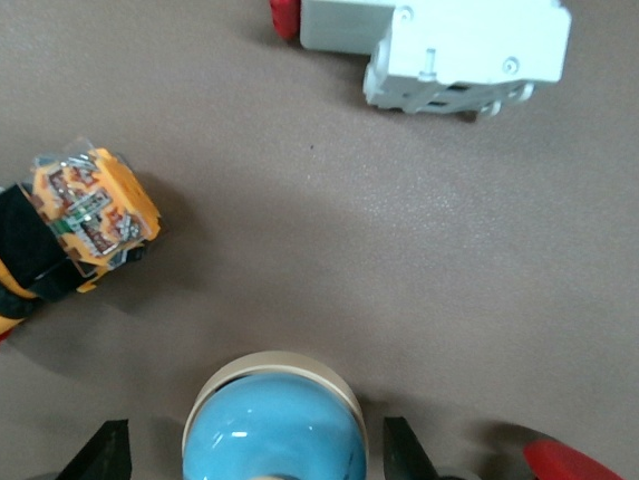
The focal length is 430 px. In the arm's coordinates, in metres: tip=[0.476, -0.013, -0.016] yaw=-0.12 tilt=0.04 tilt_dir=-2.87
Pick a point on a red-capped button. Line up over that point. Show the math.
Red-capped button: pixel (563, 469)
Spot straight below the gripper: (256, 426)
Offset right in the image ≈ 0.097 m
Offset up in the image ≈ 0.002 m
Image right, in the arm's axes = (cos(yaw), sin(yaw)) = (cos(-0.12), sin(-0.12)) = (0.993, -0.120)
Image up, in the arm's axes = (-sin(yaw), cos(yaw)) = (0.120, 0.993)
Move = offset right · image right + offset up · image up = 0.097 · (0.993, -0.120) + 0.002 · (0.120, 0.993) = (0.097, -0.010) m
Target = tip + move = (0.476, -0.013) + (0.097, -0.010) = (0.573, -0.023) m
Distance to move = √(0.097² + (-0.010)²) = 0.098 m
Lined up already (within 0.02 m)? 0.098 ≥ 0.02, so no
